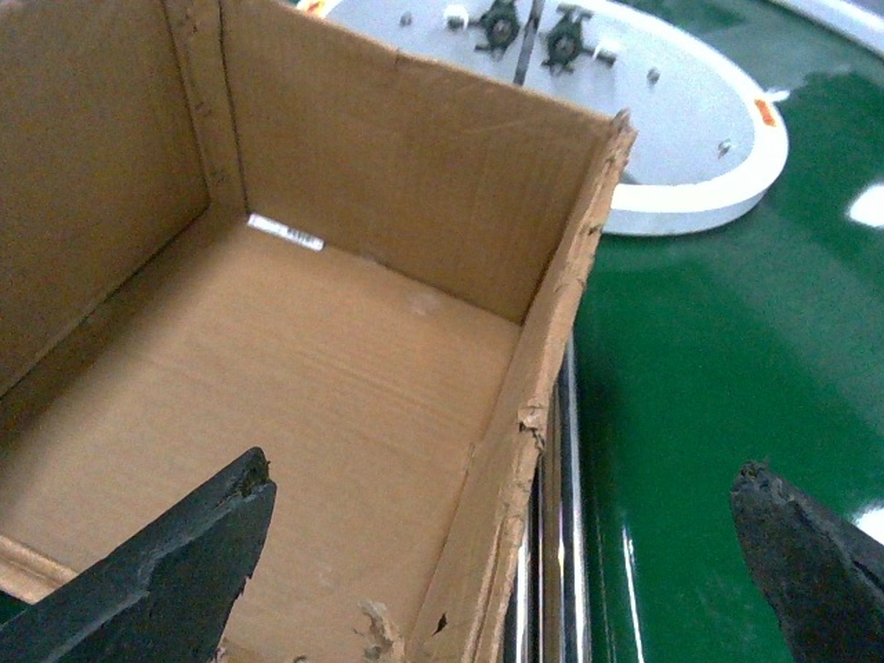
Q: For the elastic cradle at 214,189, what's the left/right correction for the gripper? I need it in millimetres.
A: Elastic cradle not found
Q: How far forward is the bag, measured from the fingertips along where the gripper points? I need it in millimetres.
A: Bag not found
